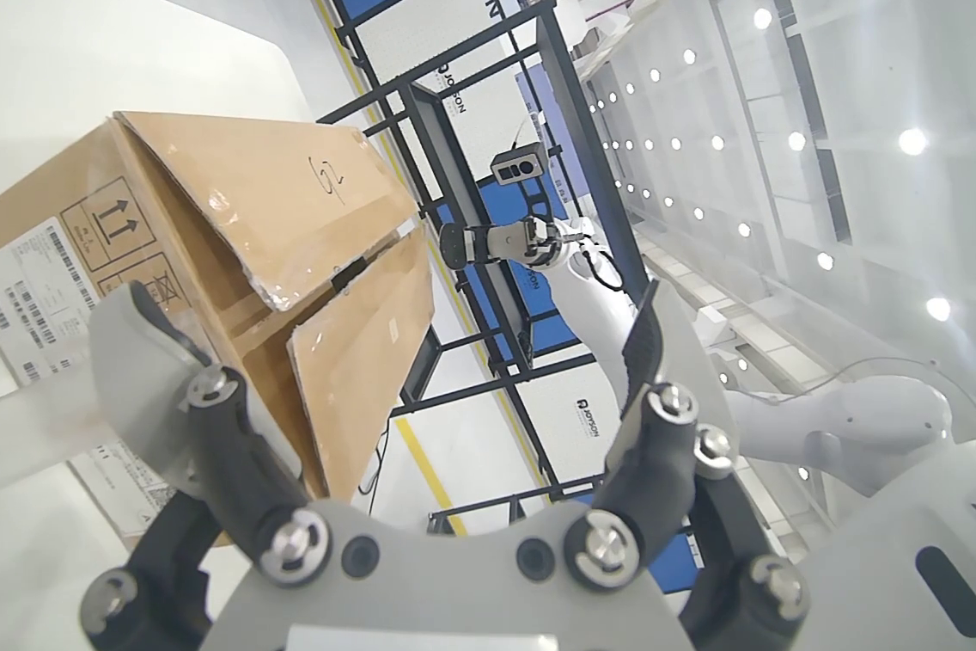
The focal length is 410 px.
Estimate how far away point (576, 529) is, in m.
0.058
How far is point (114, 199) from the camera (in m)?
0.177
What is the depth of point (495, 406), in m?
3.162
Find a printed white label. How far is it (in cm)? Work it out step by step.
Pixel: (33, 292)
Edge pixels: (8, 245), (73, 364)
Apparent size = sqrt((73 - 8)^2 + (364 - 245)^2) = 136 px
True size: about 6.8 cm
Depth = focal length * true size / apparent size = 410 * 6.8 / 136 = 20.5 cm
